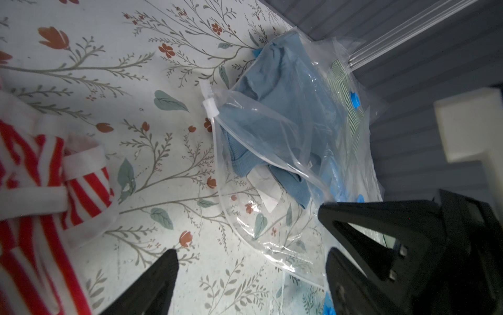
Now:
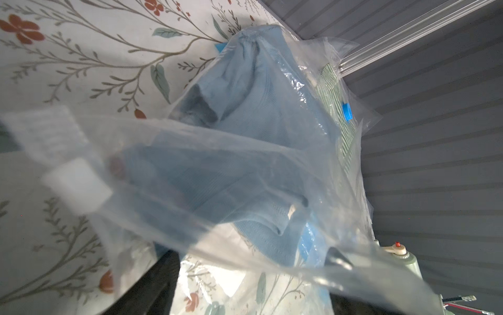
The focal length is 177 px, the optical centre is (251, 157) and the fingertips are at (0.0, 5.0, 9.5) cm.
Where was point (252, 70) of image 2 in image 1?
[279, 67]
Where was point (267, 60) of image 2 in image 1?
[289, 60]
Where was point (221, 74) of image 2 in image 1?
[259, 70]
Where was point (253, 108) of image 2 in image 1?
[281, 93]
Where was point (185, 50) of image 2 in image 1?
[235, 55]
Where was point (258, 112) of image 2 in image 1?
[283, 95]
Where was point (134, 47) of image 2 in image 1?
[210, 56]
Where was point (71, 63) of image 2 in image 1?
[185, 66]
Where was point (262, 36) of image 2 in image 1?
[286, 42]
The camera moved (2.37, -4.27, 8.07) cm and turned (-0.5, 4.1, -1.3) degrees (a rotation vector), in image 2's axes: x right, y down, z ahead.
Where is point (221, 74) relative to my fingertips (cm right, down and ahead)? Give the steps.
Match in image 1: (259, 70)
Lens distortion: small
Corrected for the turn = (259, 70) rotated by (0.5, -4.1, 1.3) degrees = (248, 68)
Parallax in x = 248 - 221 = 27 px
Pixels from centre = 248 - 251 = -3 px
Depth = (focal length * move right - pixels from centre * move ahead) / parallax = (177 * 2.37 - (-3) * 8.07) / 27 = (419.49 - (-24.21)) / 27 = 443.7 / 27 = 16.4 cm
Right of the camera: about -2.8 cm
Down from the camera: about -7.2 cm
Offset = (right, down, depth) - fingertips = (-2.8, -7.2, 16.4) - (0.0, 5.0, 9.5) = (-2.8, -12.2, 6.9) cm
Between the fingers? no
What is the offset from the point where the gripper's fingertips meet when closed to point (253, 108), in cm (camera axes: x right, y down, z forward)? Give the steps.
Match in image 1: (281, 93)
Lens distortion: small, but non-square pixels can throw off triangulation
Depth by eye: about 17.4 cm
Right of the camera: about 0.2 cm
Down from the camera: about -4.5 cm
Offset = (right, down, depth) - fingertips = (0.2, -4.5, 17.4) - (0.0, 5.0, 9.5) = (0.2, -9.5, 7.9) cm
Between the fingers? no
